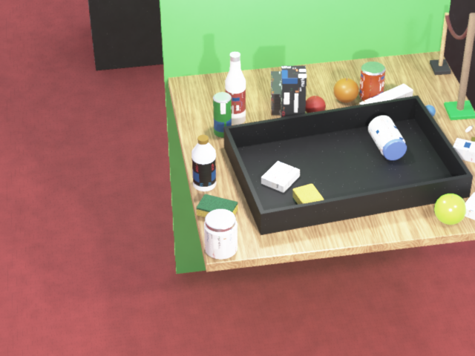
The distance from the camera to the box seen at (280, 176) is 3.13 m.
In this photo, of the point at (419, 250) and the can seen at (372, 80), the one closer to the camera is the can seen at (372, 80).
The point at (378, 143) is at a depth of 3.21 m.
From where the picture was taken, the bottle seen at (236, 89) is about 3.28 m away.
